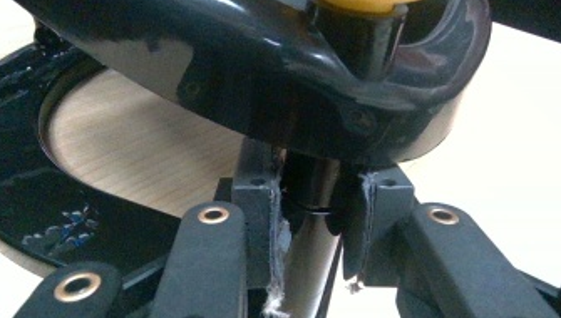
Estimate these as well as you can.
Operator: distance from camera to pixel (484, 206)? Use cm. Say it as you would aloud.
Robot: twenty centimetres
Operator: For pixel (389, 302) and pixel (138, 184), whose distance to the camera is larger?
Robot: pixel (138, 184)
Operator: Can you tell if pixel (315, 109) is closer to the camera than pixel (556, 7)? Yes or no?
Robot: yes
